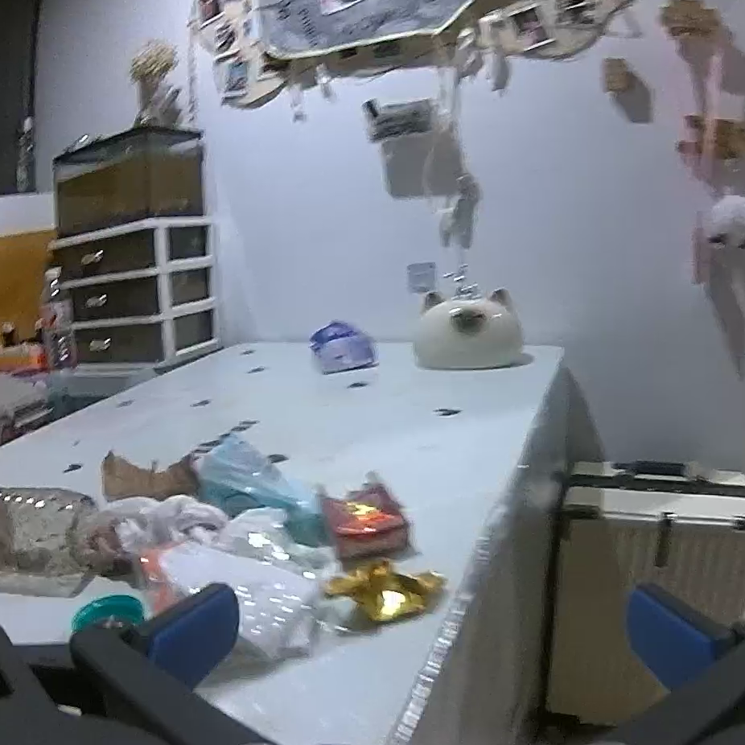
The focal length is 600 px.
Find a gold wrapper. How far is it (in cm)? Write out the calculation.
Location: (386, 595)
Opposite edges: (332, 579), (431, 604)
Size in pixels = sqrt((431 - 332)**2 + (604 - 579)**2) = 102 px
True size ~ 6.2 cm
Distance from the camera = focal length * true size / size in pixels = 600 * 6.2 / 102 = 36.5 cm
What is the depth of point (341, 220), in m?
1.13
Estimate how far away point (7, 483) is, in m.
0.57
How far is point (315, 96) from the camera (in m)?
1.05
